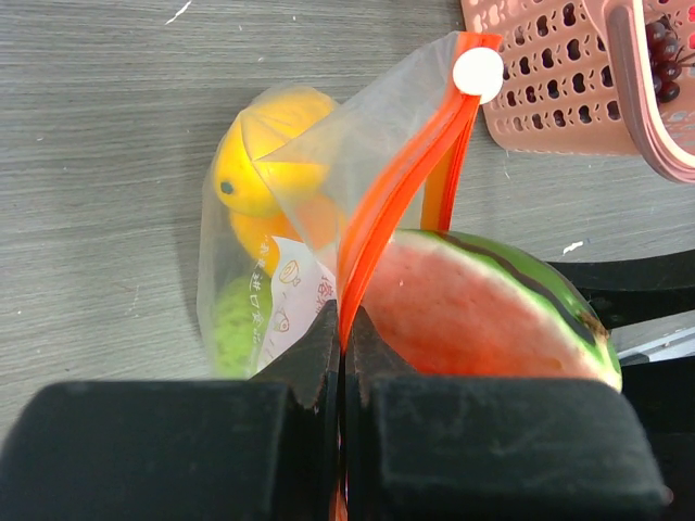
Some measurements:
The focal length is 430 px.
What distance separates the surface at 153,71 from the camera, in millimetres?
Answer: 296 millimetres
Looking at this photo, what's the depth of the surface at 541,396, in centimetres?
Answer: 3.4 centimetres
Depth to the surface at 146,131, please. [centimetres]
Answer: 30.0 centimetres
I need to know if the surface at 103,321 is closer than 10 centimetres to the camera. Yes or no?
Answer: no
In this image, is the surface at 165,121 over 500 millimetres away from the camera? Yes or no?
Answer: no
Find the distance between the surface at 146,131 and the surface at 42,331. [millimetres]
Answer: 158 millimetres
